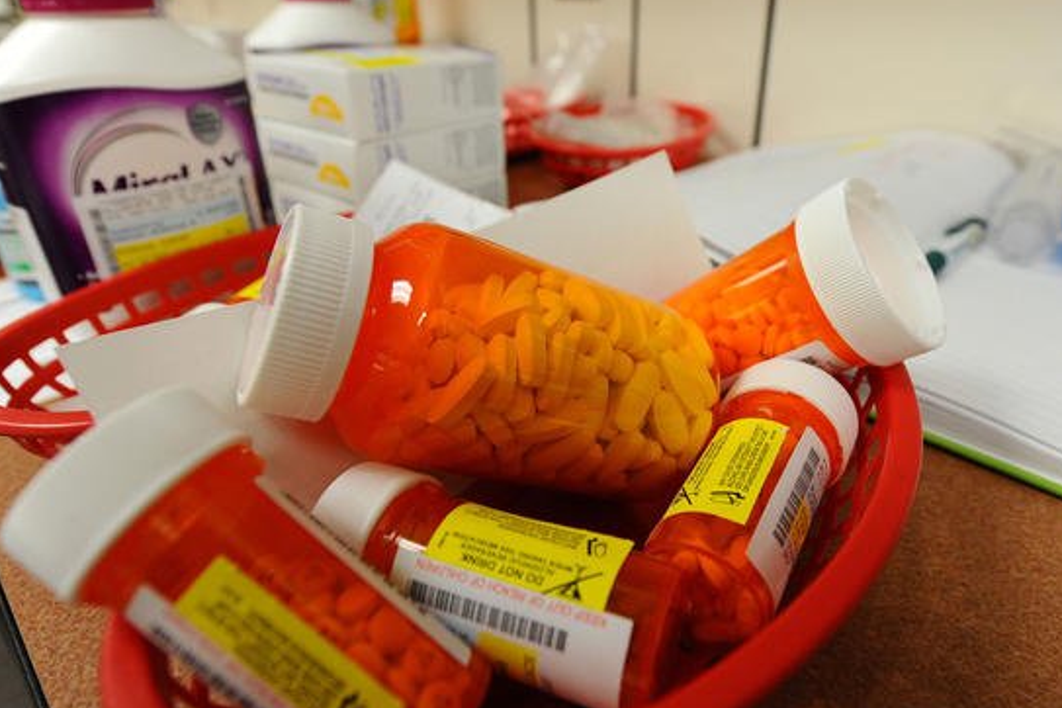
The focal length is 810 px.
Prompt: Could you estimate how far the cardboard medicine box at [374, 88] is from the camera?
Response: 31cm

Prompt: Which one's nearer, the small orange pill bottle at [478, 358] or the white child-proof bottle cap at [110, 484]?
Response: the white child-proof bottle cap

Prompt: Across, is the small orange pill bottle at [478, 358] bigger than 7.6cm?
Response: nope

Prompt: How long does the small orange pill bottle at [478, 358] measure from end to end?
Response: 11cm

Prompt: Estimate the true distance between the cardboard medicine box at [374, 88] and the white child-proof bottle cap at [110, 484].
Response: 21cm

